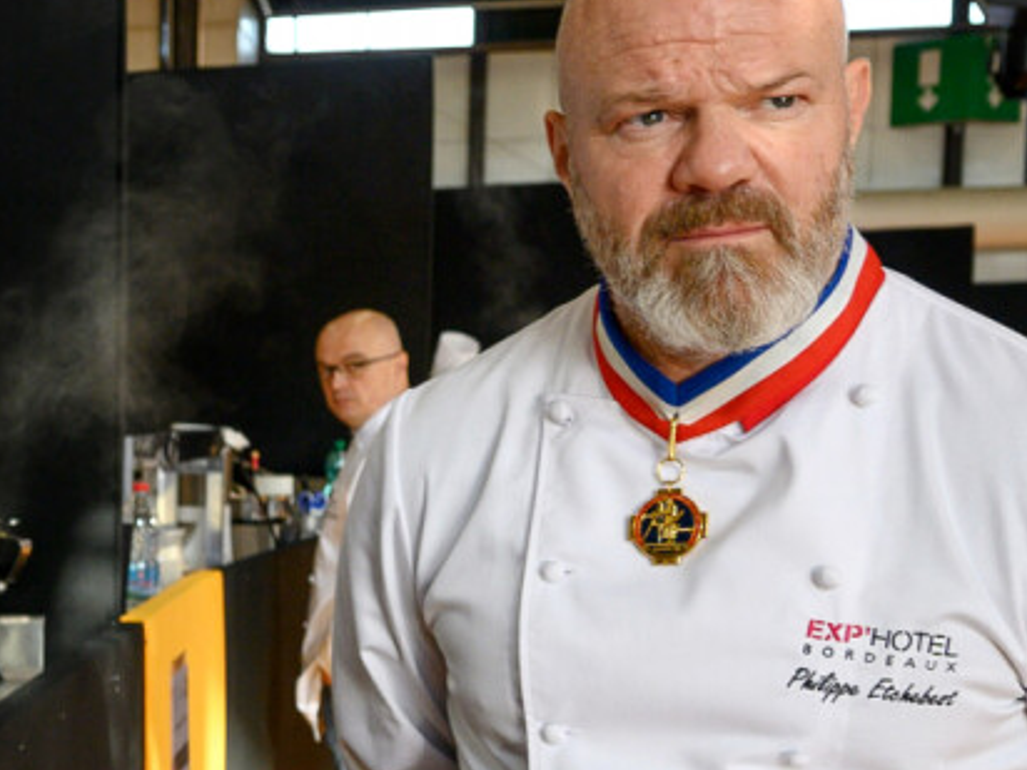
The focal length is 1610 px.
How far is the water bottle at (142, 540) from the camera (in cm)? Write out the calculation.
Edges: (142, 479), (142, 601)
Physical size ≈ 29.1 cm
Size in pixels = 601 - 479 = 122 px
Depth = focal length · physical size / size in pixels = 1610 · 29.1 / 122 = 384.0 cm
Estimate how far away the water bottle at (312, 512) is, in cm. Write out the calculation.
Edges: (311, 490), (311, 536)
Physical size ≈ 16.7 cm
Size in pixels = 536 - 490 = 46 px
Depth = focal length · physical size / size in pixels = 1610 · 16.7 / 46 = 584.5 cm
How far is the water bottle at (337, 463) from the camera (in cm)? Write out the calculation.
Edges: (343, 439), (327, 495)
Physical size ≈ 23.3 cm
Size in pixels = √((343 - 327)² + (495 - 439)²) = 58 px
Depth = focal length · physical size / size in pixels = 1610 · 23.3 / 58 = 646.8 cm
